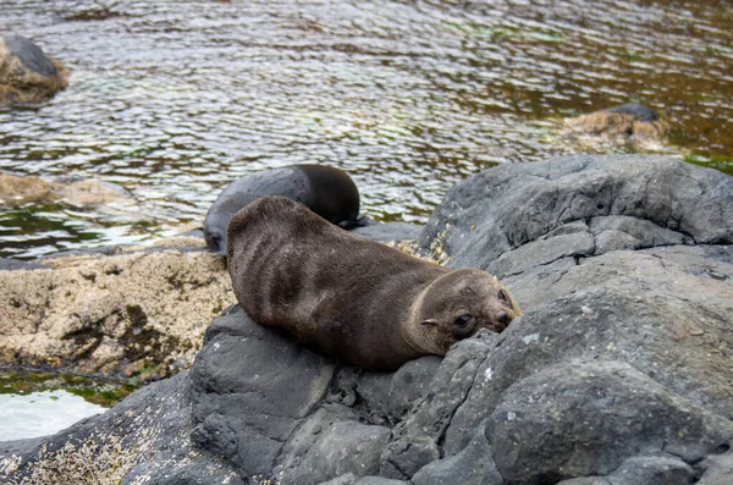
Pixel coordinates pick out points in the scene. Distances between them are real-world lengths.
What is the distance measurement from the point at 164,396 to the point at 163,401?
40 millimetres

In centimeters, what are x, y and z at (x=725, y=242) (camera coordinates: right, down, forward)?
(208, 0, 584)

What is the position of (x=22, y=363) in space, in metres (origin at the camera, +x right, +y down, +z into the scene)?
(-2.71, 0.95, 7.92)

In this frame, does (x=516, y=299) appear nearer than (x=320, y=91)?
Yes

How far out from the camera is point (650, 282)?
4.60m

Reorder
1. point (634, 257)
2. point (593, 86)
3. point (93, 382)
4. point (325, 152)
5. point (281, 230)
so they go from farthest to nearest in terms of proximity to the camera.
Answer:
point (593, 86), point (325, 152), point (93, 382), point (281, 230), point (634, 257)

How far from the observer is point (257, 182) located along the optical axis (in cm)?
1053

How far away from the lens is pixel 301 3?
20.0 m

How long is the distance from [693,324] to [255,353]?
2.65m

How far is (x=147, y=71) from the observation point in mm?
16422

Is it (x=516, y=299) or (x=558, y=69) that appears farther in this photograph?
(x=558, y=69)

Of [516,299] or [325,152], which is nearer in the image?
[516,299]

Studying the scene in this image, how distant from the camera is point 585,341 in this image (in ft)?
13.1

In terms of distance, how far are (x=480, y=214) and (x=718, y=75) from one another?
34.7ft

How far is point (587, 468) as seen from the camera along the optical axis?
11.6ft

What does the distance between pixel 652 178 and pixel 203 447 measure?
10.2ft

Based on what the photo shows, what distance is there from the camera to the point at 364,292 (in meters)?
5.74

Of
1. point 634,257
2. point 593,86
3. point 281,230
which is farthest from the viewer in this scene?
point 593,86

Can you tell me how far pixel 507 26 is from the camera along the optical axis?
19.0 metres

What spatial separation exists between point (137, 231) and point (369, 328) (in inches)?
234

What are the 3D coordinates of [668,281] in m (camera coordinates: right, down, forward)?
(1.39, 0.18, 4.62)

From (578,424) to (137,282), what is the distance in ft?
18.4

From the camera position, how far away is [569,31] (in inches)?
736
